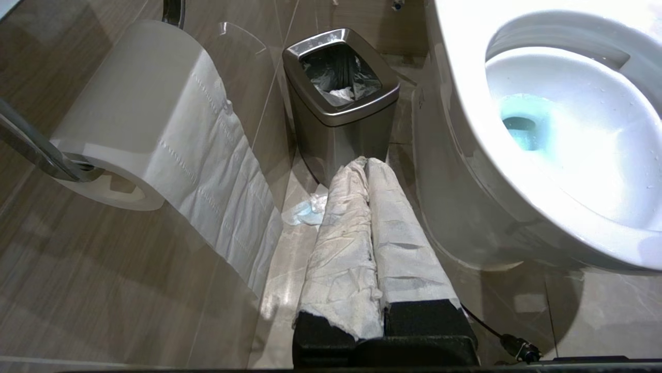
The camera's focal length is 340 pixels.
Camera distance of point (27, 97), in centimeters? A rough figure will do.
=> 20 centimeters
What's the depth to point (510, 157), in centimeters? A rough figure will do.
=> 40 centimeters
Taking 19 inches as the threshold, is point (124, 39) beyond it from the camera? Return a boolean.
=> False
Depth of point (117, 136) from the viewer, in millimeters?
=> 174 millimeters
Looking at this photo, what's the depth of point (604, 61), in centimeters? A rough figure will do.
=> 57 centimeters
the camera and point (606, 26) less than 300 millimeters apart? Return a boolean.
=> False
